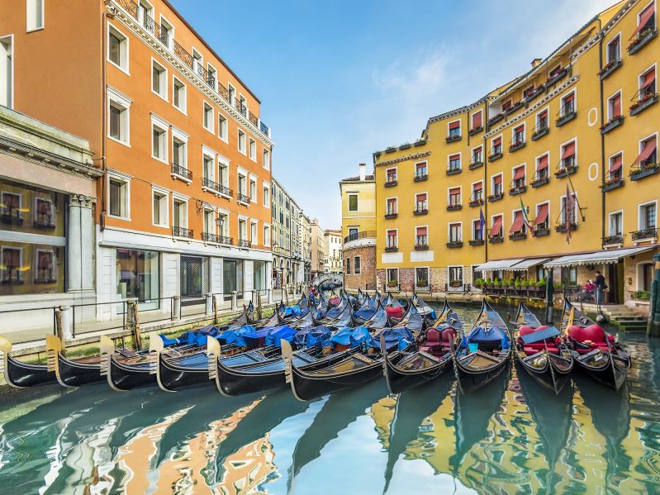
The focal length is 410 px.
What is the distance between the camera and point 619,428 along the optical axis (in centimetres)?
552

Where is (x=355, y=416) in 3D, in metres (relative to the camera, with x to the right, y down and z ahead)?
(0.42, 2.74, 6.63)

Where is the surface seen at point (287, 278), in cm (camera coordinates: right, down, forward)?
(-429, 316, 4253)

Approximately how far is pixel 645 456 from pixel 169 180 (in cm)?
1500

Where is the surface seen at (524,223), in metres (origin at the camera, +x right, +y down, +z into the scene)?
(9.65, -1.19, 19.85)

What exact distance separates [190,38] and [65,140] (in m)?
7.70

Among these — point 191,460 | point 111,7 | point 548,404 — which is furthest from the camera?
point 111,7

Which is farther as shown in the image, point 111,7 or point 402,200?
point 402,200

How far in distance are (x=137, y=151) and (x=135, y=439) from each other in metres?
10.3

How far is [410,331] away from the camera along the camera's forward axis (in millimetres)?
9755

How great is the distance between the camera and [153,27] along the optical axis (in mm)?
14362

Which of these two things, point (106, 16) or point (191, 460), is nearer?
point (191, 460)

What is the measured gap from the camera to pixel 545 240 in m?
18.4

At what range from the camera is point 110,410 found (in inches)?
278

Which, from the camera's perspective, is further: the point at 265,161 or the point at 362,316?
the point at 265,161

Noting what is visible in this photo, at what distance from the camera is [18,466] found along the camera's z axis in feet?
16.7

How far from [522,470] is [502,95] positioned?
21769mm

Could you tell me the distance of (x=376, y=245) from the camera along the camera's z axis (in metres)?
28.4

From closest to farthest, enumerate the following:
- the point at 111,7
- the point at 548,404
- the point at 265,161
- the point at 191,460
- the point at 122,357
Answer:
the point at 191,460 → the point at 548,404 → the point at 122,357 → the point at 111,7 → the point at 265,161

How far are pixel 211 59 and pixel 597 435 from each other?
1893cm

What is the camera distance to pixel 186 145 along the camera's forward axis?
16238 mm

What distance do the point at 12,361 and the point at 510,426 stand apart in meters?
7.96

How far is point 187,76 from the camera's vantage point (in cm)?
1624
